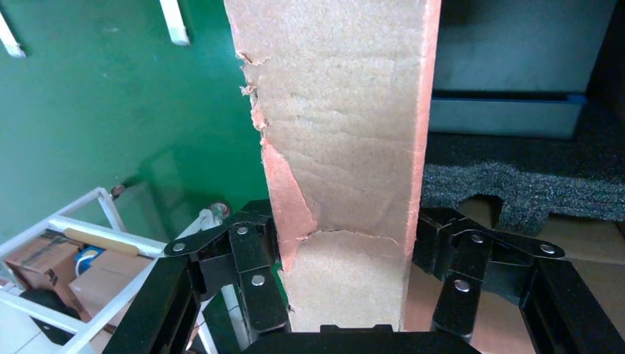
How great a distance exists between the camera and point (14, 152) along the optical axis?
6.859ft

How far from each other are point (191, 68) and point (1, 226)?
3127 millimetres

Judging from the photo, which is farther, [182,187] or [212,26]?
[182,187]

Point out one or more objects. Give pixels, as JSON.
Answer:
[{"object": "small cardboard box", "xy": [343, 147]}]

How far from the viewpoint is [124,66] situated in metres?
1.31

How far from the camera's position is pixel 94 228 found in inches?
52.94

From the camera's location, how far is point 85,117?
160.6 centimetres

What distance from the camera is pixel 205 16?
3.467 ft

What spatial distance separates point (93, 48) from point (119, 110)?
27.5 centimetres

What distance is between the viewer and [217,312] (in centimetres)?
187.3

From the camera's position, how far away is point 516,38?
0.33 meters

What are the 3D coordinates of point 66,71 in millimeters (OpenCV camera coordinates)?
(-1132, -503, 1457)

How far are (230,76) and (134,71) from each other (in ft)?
1.52

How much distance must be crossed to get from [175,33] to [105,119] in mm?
716

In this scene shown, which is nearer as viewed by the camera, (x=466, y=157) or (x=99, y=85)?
(x=466, y=157)

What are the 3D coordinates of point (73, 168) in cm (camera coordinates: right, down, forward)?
(-146.4, -7.5, 193.7)

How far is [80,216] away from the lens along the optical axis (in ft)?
6.56

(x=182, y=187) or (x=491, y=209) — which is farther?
(x=182, y=187)
